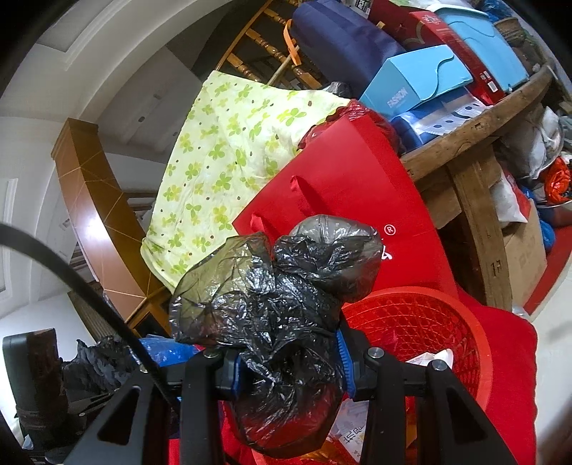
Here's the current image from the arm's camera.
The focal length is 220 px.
Estimate depth: the spot at pixel (x=434, y=112).
1. 31.1 cm
2. 19.6 cm
3. 49.3 cm
4. 78.2 cm

1. 31.1 cm

Give me the depth of the spot at pixel (x=259, y=411).
1. 7.2 cm
2. 4.3 cm

1. 7.2 cm

Report the depth value at the spot at pixel (x=124, y=244).
1. 115.8 cm
2. 75.3 cm

1. 115.8 cm

